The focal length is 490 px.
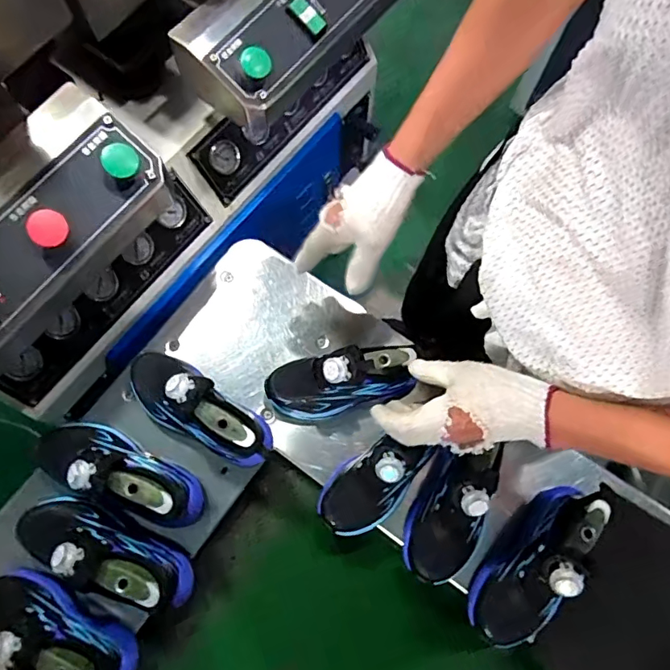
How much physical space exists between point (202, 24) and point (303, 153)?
0.997 ft

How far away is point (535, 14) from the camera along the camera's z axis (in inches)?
16.94

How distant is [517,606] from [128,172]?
2.201 ft

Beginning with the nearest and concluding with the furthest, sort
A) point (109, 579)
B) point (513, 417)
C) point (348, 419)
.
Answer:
point (513, 417) → point (109, 579) → point (348, 419)

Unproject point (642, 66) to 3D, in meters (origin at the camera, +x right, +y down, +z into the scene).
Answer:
(0.160, -0.139, 0.271)

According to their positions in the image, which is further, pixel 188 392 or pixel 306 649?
pixel 306 649

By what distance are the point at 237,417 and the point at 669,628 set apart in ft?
1.968

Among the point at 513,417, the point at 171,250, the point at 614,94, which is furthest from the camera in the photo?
the point at 171,250

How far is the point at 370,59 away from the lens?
0.959m

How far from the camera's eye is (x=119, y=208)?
56.7 centimetres

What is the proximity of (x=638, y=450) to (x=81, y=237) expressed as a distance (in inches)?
23.01

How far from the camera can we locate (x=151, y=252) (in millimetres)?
788

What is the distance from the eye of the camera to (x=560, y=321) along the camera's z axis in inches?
17.24

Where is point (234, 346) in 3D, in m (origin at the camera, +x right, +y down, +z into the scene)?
(-0.145, 0.018, 0.701)

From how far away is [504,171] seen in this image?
0.459 meters

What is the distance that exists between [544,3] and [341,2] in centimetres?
38.0

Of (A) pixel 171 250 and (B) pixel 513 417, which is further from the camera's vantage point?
(A) pixel 171 250

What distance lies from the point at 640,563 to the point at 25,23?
3.238 ft

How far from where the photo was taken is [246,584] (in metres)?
0.621

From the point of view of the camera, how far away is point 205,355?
27.24 inches

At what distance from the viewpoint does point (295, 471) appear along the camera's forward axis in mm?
666

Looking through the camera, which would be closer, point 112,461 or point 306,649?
point 112,461

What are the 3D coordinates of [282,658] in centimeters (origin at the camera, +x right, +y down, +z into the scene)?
(-7.0, 42.5, 62.6)
